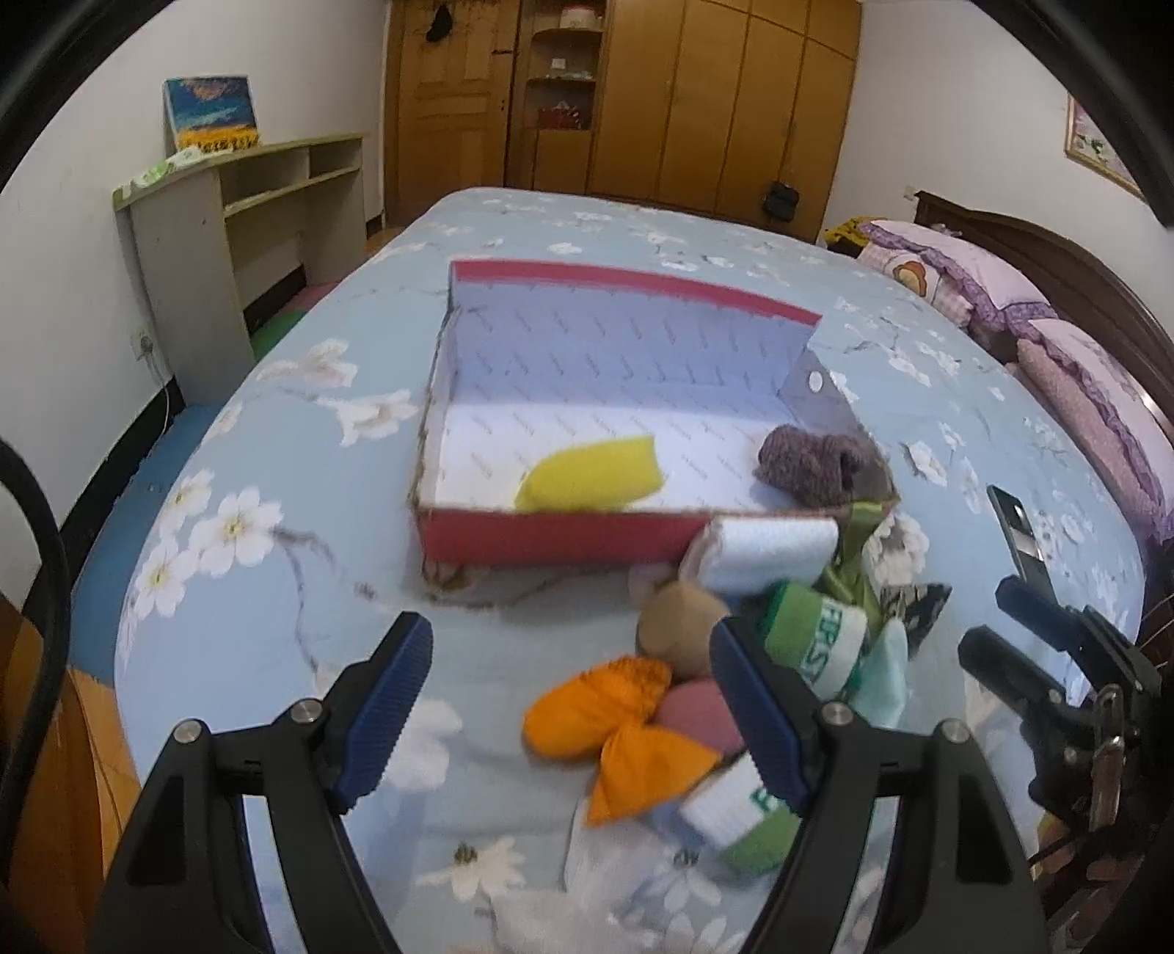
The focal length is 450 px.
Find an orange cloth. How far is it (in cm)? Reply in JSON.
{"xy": [623, 720], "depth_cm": 15.4}
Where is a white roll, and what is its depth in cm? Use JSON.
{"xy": [770, 552], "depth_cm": 19.2}
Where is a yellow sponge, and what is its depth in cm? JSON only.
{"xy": [595, 476], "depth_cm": 18.2}
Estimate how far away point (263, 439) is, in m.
0.26
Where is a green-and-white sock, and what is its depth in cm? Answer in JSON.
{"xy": [822, 646], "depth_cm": 17.6}
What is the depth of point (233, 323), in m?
0.90
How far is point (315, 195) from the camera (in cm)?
144.9
